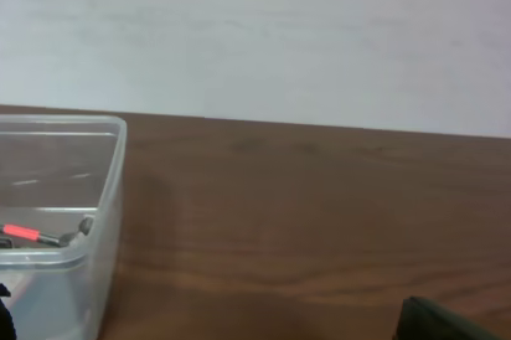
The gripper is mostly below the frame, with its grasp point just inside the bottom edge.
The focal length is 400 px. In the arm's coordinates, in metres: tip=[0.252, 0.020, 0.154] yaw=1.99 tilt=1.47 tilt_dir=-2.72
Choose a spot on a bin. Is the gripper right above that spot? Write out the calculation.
Bin: pixel (56, 299)
Going straight down, the gripper lands: below the picture
Gap right in the picture ~ -0.086 m
Gap up in the picture ~ 0.105 m
Picture right, in the arm's axes = (cos(yaw), sin(yaw)) = (cos(1.99), sin(1.99)) = (-0.407, 0.913)
Picture up, in the arm's axes = (-sin(yaw), cos(yaw)) = (-0.913, -0.407)
Move = gap right * picture right + gap up * picture up = -0.086 * (-0.407, 0.913) + 0.105 * (-0.913, -0.407) = (-0.061, -0.121) m
New position = tip + move = (0.252, 0.020) + (-0.061, -0.121) = (0.191, -0.101) m
Length of the move = sqrt((-0.061)**2 + (-0.121)**2) = 0.136 m
Lined up (within 0.02 m)? 0.136 >= 0.02, so no
